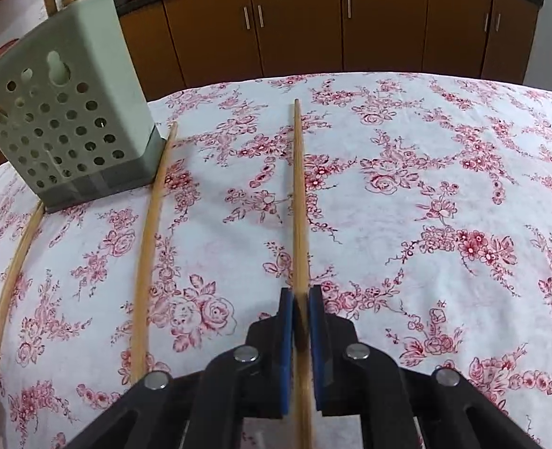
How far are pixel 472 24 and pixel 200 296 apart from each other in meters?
1.626

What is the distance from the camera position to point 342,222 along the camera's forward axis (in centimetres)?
15.7

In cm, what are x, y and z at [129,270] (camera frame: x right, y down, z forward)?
(-8.7, 2.6, 15.6)

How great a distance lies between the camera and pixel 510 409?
0.076 meters

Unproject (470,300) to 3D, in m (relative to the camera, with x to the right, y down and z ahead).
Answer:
(0.093, 0.037, 0.114)

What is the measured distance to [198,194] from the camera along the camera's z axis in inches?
7.37

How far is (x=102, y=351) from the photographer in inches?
4.89

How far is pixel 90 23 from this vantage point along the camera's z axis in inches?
4.32

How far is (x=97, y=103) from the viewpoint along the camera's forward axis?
14.8 cm

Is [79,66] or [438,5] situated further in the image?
[438,5]

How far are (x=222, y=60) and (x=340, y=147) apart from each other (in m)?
1.225

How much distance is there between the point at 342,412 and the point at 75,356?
5.75 inches

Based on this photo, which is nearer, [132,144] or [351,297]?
[351,297]

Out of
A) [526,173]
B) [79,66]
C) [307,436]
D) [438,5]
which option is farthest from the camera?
[438,5]

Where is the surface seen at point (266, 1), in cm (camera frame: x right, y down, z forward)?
(-6.1, -92.7, 95.2)

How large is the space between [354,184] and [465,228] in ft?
0.240

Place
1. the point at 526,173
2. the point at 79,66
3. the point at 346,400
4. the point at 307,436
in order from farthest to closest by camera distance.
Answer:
the point at 526,173, the point at 79,66, the point at 307,436, the point at 346,400

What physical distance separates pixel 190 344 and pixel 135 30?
1.404 metres

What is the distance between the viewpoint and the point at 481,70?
3.685 ft

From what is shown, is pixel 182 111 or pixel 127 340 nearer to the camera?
pixel 127 340

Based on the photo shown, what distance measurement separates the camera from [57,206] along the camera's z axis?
0.205 metres

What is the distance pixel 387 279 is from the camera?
0.428 ft

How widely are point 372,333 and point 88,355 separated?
0.483 feet
